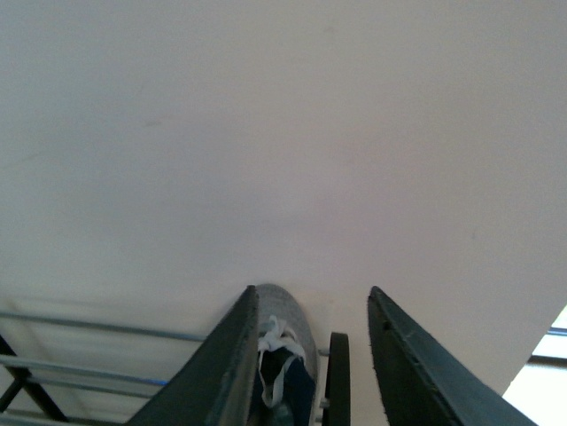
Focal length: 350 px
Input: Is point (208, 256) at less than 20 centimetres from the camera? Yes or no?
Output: no
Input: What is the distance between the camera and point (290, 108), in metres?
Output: 0.277 metres
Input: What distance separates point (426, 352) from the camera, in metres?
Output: 0.070 metres
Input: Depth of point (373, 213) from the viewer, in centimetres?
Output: 31.9 centimetres
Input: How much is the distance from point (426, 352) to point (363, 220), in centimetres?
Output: 25.9 centimetres
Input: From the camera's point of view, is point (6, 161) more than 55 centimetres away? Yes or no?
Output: no
